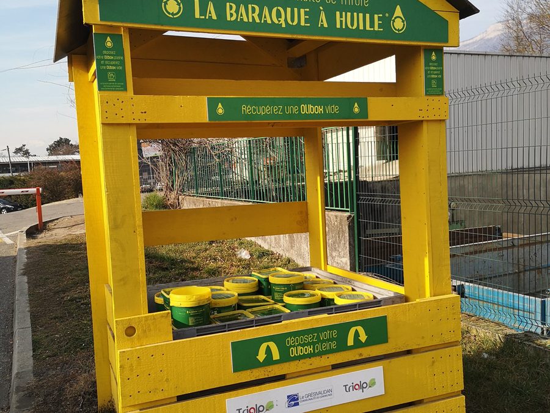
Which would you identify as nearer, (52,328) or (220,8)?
(220,8)

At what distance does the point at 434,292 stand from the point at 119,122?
2.03 meters

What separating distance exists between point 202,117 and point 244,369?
1.30 meters

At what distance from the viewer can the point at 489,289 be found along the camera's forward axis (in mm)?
5629

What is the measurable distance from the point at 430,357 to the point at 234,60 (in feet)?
9.05

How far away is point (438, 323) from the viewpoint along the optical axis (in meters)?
2.97

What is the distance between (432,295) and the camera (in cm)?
303

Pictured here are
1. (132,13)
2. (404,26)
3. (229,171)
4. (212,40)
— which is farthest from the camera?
(229,171)

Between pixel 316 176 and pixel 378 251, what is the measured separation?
9.72ft

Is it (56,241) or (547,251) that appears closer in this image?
(547,251)

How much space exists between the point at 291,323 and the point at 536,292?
5071 mm

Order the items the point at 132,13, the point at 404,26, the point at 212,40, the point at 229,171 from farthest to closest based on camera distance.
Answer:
the point at 229,171
the point at 212,40
the point at 404,26
the point at 132,13

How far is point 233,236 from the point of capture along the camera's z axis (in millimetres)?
4328

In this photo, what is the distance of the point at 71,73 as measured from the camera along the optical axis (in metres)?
3.70

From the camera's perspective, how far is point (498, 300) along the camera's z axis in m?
5.52

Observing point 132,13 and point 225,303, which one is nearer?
point 132,13

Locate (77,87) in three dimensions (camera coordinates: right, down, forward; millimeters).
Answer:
(-1434, -860, 3645)

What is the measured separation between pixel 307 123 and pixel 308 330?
4.24ft

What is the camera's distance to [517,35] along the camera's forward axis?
31.1 m

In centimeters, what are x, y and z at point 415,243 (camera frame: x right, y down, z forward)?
(87, 23, 312)

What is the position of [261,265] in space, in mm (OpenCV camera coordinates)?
(-253, 1090, 9242)

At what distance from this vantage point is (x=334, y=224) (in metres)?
7.54

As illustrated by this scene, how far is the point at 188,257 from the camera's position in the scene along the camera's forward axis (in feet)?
33.1
